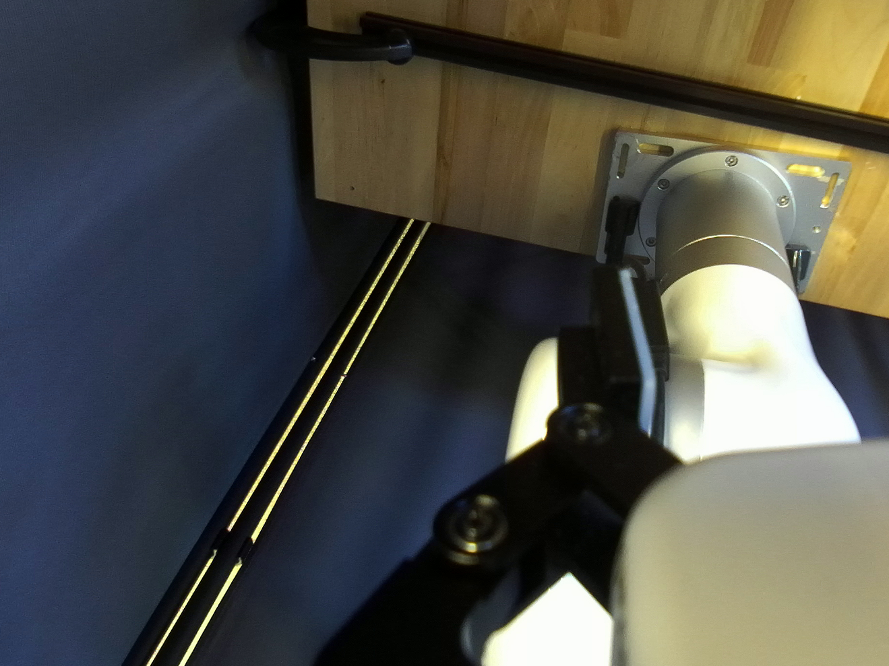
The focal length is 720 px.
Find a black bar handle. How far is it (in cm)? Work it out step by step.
Pixel: (284, 36)
Edges: (249, 30), (413, 51)
Size in the image = √((413 − 249)² + (51 − 30)²) = 165 px
Actual size ≈ 11.9 cm
Distance from the camera = focal length × actual size / size in the image = 720 × 11.9 / 165 = 51.9 cm
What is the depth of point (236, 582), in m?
0.637
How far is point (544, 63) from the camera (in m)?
0.527
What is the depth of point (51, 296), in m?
0.384
